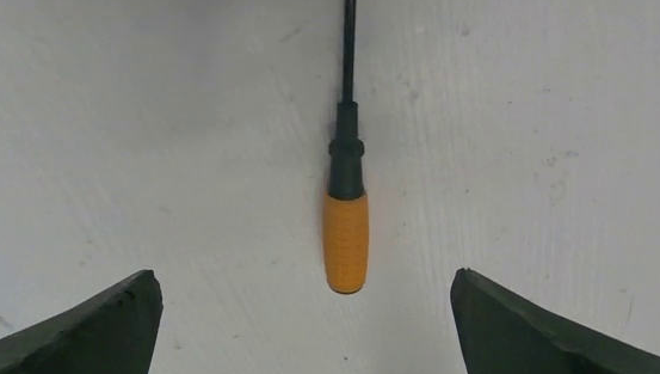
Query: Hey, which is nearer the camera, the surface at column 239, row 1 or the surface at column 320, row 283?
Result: The surface at column 239, row 1 is nearer the lens.
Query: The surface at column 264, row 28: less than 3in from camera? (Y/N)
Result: N
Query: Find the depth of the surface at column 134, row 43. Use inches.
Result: Depth: 7.9in.
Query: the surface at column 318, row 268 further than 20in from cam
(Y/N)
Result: N
